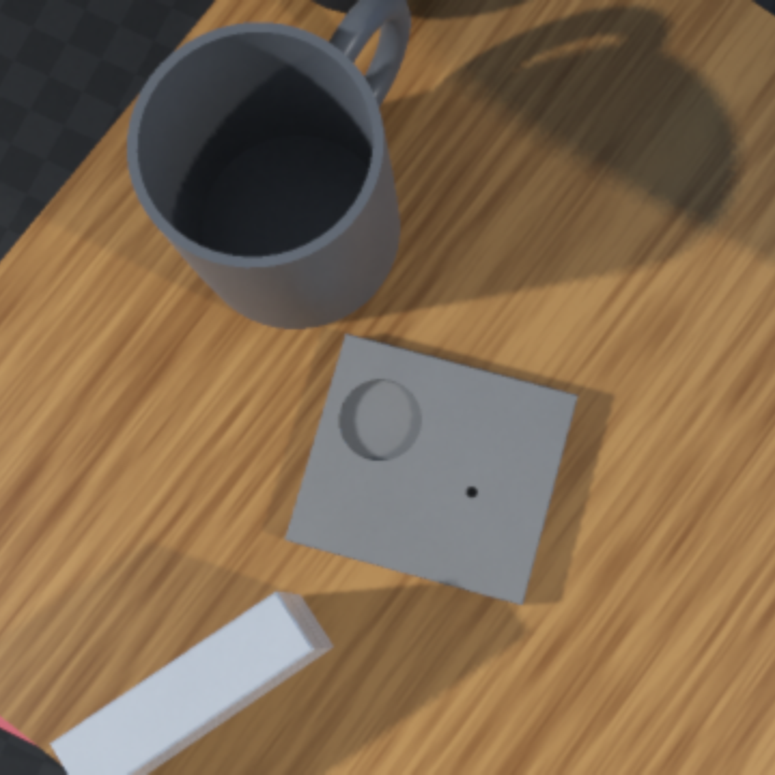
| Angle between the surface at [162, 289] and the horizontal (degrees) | 0 |
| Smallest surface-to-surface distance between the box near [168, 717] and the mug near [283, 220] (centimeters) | 9 |
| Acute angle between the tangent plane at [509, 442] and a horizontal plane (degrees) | 0 |
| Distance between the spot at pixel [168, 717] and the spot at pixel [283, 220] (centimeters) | 18 |
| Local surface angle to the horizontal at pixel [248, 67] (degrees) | 90 |
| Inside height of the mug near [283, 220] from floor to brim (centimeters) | 9 |
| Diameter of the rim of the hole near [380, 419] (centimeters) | 3 |
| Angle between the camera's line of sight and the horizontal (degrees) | 79 |
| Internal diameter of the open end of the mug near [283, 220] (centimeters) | 7 |
